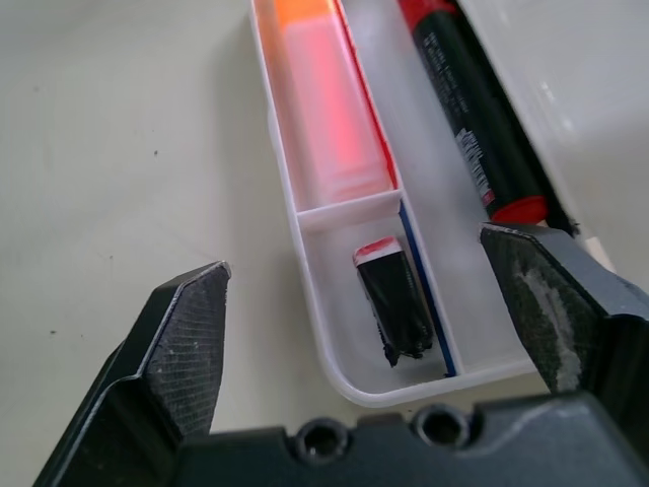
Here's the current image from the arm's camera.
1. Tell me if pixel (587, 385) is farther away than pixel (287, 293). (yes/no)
no
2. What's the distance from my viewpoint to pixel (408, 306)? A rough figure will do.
0.12 meters from the camera.
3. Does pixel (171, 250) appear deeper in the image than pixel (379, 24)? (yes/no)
no
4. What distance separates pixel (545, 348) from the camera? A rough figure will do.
I'd say 0.08 meters.
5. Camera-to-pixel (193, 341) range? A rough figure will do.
0.08 meters or so.
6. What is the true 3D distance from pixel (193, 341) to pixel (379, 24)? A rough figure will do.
approx 0.17 meters
